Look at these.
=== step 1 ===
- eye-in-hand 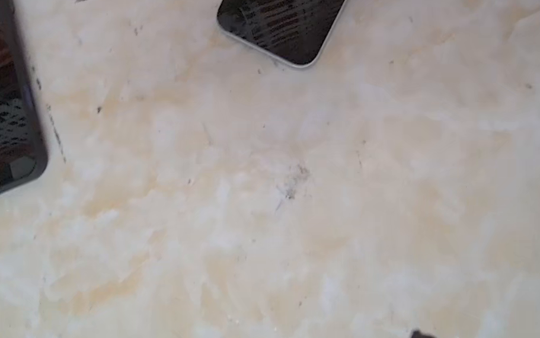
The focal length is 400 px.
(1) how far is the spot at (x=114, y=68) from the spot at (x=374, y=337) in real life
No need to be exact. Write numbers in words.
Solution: twenty-two centimetres
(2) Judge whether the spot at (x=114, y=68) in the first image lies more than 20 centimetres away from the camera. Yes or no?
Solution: yes
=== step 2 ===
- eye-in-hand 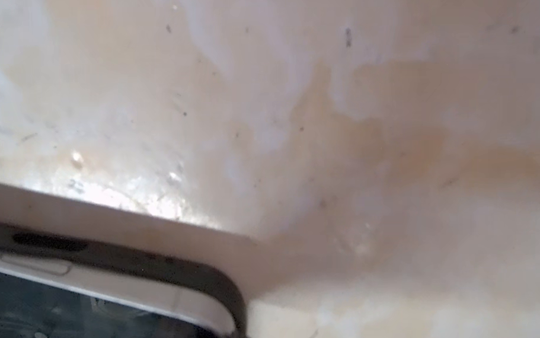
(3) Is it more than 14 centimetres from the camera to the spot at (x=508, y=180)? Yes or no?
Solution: no
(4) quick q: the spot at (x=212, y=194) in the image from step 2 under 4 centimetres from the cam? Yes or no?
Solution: no
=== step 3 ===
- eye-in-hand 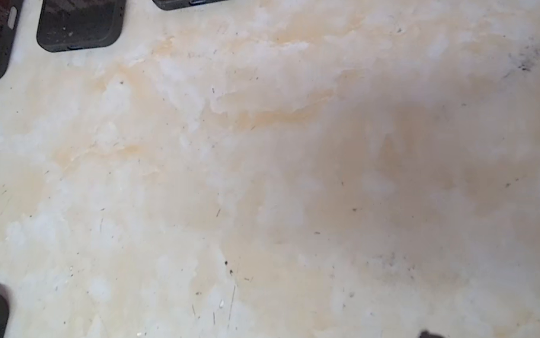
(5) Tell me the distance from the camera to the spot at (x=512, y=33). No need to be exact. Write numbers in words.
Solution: twenty-two centimetres
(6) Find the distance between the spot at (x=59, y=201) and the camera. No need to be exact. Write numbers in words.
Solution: twenty-six centimetres
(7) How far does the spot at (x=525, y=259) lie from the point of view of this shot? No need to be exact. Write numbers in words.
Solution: twenty centimetres
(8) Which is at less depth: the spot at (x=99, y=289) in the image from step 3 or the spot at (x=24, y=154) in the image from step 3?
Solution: the spot at (x=99, y=289) in the image from step 3
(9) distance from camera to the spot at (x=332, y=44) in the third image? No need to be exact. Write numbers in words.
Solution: twenty-four centimetres
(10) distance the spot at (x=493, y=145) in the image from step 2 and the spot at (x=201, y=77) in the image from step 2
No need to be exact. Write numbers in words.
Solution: six centimetres
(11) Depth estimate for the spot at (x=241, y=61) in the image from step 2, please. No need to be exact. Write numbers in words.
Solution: eight centimetres
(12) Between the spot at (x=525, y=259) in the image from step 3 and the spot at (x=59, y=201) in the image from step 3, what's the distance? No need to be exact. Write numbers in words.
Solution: twenty-seven centimetres
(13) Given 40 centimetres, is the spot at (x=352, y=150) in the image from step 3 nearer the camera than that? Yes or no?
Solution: yes
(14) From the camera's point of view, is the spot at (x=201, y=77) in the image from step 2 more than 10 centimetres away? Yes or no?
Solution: no
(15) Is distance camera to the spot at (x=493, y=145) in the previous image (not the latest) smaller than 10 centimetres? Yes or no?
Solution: yes
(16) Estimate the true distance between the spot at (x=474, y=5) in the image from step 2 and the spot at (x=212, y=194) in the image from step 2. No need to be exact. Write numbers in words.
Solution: six centimetres
